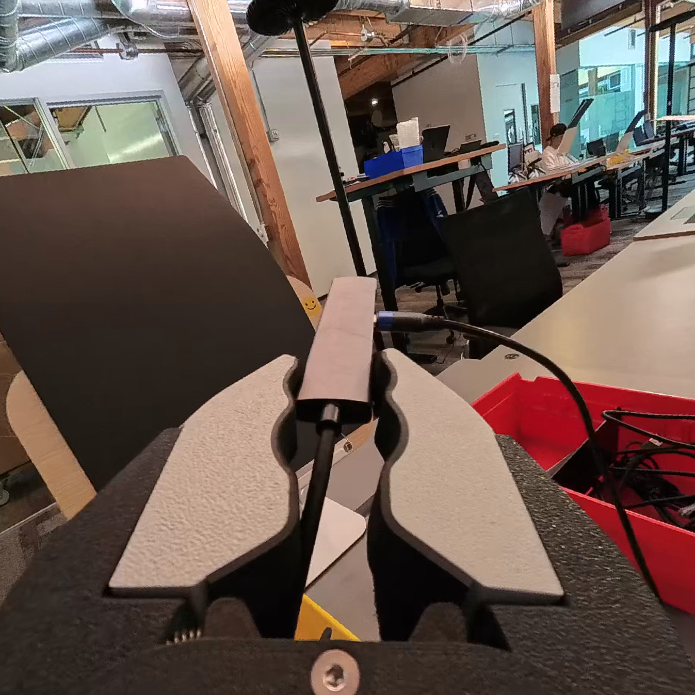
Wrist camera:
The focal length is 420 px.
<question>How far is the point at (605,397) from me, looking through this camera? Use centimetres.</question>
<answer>54.2 cm or so.</answer>
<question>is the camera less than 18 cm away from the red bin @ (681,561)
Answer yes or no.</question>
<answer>no</answer>
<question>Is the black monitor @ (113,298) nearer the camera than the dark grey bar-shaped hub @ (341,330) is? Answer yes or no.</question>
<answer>no</answer>
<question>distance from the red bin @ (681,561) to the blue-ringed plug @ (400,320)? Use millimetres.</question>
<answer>It's about 360 mm.</answer>
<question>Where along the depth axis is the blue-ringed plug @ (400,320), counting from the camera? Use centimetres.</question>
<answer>Roughly 15.9 cm.</answer>
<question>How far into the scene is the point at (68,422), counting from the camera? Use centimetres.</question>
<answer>Close to 35.7 cm.</answer>
